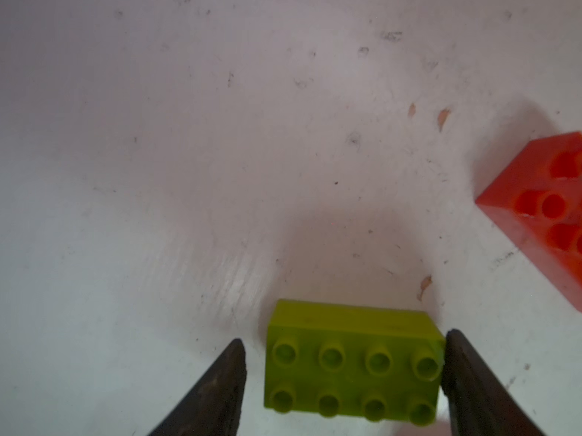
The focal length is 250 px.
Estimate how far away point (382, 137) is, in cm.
9.8
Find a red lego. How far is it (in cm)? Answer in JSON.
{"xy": [560, 201], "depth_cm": 7.8}
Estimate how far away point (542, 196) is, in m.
0.078
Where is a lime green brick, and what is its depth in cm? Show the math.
Position in the image: (354, 360)
Opposite edges: (266, 354), (440, 370)
Span in pixels = sqrt((440 - 266)**2 + (370 - 354)**2) = 175 px
True span ~ 5.9 cm
Distance = focal length * true span / span in pixels = 250 * 5.9 / 175 = 8.4 cm
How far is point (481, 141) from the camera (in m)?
0.097
